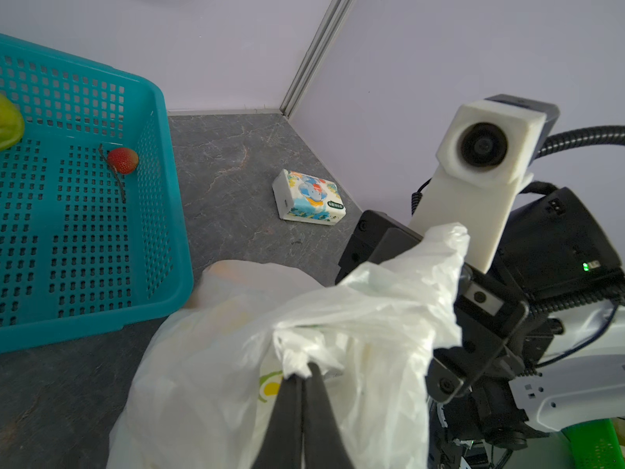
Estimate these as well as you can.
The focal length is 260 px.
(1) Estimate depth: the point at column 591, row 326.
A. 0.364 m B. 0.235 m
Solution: B
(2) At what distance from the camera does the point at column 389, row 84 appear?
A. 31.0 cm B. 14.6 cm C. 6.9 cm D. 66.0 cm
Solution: D
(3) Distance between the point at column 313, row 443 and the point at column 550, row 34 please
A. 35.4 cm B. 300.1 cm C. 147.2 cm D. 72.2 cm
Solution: D
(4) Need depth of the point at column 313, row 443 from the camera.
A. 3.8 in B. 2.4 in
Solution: B
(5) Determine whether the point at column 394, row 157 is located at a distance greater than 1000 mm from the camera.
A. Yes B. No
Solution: B
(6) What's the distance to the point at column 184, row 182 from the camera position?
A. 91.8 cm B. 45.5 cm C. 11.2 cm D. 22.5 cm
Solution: B
